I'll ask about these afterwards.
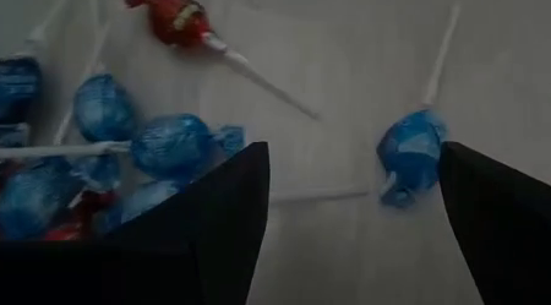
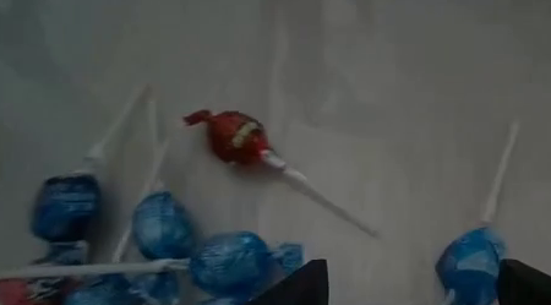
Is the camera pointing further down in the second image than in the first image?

No

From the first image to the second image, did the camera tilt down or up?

Up

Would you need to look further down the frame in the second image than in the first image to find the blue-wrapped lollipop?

Yes

